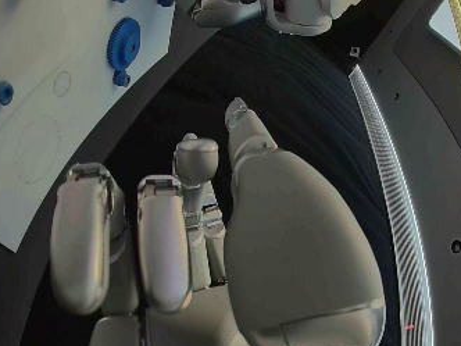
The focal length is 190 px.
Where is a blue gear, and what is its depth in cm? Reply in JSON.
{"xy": [124, 49], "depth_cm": 19.4}
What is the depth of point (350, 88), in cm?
227.5
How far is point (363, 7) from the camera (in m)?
2.002
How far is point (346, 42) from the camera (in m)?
2.270
